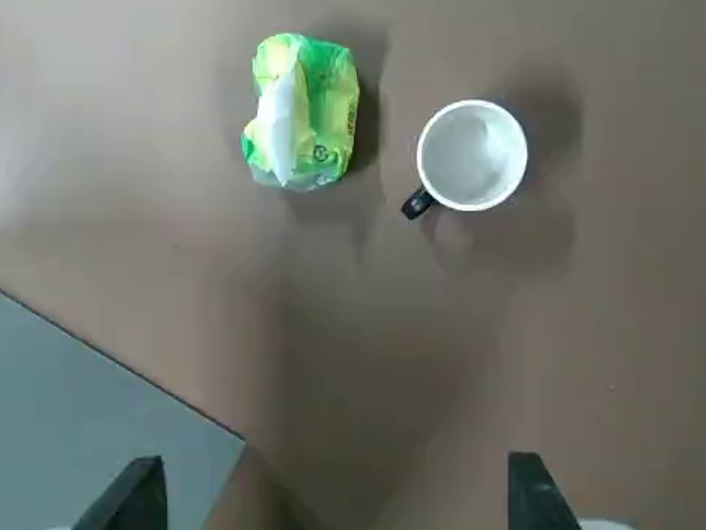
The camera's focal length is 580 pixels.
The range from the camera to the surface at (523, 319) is 23.4 inches.
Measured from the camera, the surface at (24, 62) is 23.5 inches away.
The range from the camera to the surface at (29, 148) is 24.0 inches.
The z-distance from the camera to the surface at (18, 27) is 23.3 inches.
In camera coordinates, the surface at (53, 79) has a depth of 23.5 inches.
